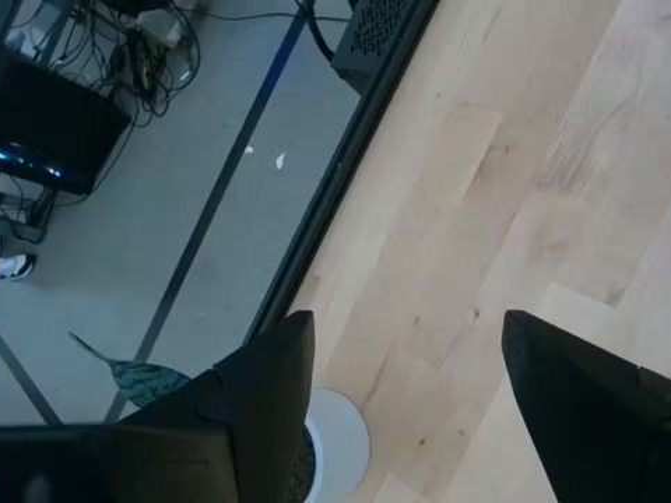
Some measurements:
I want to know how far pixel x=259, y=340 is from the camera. 0.09 m
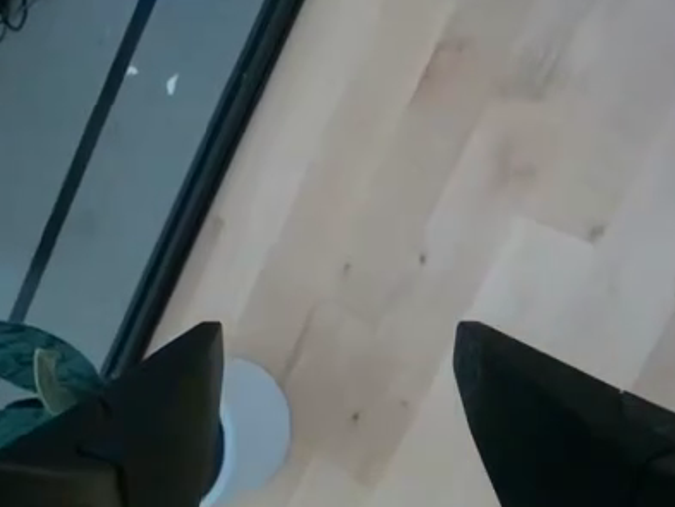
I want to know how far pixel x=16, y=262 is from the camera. 1.79 m
